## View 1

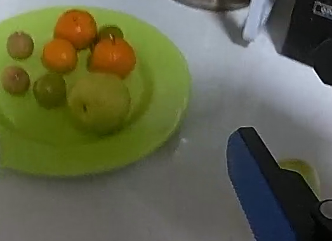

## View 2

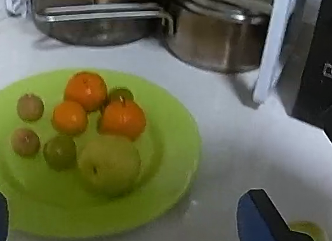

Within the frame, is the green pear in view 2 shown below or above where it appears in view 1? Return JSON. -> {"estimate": "below"}
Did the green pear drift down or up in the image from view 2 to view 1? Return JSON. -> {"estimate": "up"}
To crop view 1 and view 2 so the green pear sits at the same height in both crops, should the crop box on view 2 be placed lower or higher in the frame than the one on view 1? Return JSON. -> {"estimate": "lower"}
